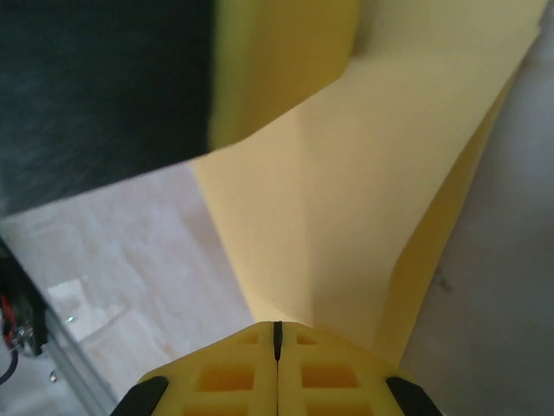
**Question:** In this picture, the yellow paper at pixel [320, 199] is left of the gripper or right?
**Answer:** Right

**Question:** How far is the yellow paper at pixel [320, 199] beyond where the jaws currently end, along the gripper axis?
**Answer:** 17 millimeters

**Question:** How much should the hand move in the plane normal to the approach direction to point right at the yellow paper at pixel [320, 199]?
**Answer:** Right: 11 millimeters, then up: 35 millimeters

